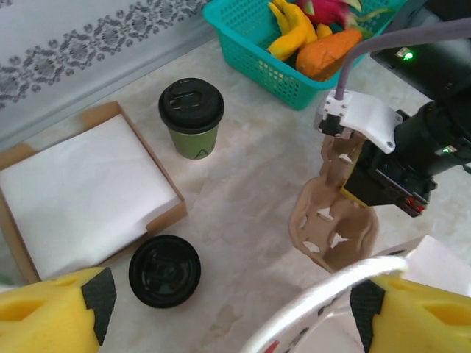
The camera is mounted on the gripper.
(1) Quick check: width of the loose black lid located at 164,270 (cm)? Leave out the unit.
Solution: 9.0
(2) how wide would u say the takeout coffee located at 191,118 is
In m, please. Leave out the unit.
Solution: 0.083
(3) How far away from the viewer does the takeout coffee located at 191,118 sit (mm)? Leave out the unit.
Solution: 366
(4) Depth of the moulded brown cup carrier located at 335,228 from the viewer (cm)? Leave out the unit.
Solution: 35.9
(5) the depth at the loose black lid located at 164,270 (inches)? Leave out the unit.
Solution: 14.9
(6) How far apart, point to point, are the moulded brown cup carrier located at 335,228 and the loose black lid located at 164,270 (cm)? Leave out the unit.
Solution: 22.5
